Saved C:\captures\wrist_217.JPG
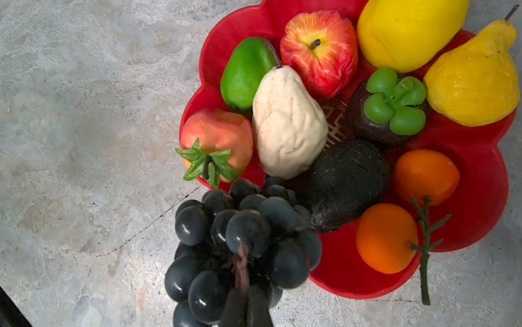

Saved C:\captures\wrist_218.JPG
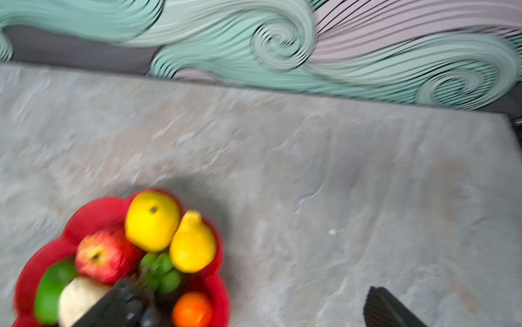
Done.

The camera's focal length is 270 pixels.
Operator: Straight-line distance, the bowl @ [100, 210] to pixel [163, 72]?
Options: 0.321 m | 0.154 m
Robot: 0.321 m
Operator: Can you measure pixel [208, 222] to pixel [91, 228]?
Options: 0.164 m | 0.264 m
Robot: 0.164 m
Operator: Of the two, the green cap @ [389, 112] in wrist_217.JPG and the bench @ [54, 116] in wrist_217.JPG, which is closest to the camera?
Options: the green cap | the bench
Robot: the green cap
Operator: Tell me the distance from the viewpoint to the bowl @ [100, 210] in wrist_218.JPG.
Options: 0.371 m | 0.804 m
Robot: 0.371 m
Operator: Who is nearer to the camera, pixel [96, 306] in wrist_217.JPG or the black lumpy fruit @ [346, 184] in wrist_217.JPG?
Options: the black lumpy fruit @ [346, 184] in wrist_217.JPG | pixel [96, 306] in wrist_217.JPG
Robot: the black lumpy fruit @ [346, 184] in wrist_217.JPG
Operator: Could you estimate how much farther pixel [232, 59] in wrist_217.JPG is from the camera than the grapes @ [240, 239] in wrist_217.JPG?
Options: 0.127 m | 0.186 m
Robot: 0.127 m
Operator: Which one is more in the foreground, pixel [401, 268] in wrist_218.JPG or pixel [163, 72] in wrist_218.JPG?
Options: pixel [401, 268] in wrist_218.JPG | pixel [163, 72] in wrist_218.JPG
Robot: pixel [401, 268] in wrist_218.JPG
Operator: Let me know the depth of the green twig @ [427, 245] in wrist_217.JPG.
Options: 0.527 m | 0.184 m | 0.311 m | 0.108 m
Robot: 0.184 m
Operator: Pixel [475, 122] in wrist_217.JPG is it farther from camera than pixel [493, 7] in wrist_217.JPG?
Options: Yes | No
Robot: No
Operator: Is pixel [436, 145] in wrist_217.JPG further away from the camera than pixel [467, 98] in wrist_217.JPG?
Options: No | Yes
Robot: Yes
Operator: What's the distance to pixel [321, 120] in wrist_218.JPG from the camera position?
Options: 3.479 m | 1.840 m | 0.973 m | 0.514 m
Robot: 0.514 m
